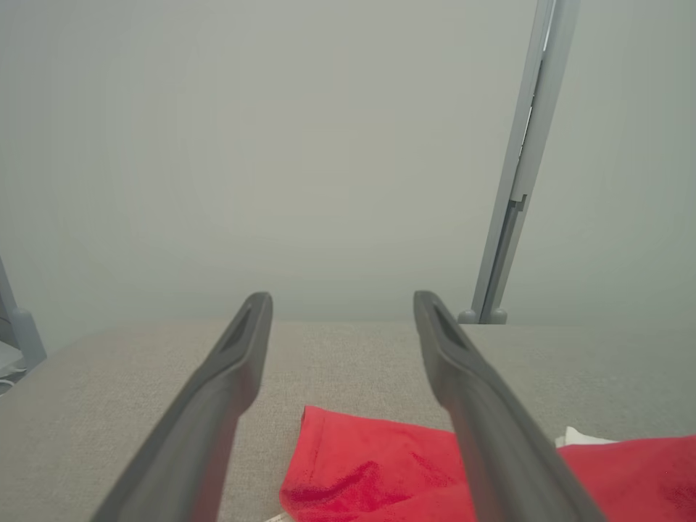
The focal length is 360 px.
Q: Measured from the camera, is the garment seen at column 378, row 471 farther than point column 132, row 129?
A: nope
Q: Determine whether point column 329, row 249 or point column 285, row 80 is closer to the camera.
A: point column 285, row 80
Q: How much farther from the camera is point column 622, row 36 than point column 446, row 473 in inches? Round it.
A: 14
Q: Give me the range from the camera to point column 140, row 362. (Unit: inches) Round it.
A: 15
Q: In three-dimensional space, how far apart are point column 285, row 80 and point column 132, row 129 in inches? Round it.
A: 11
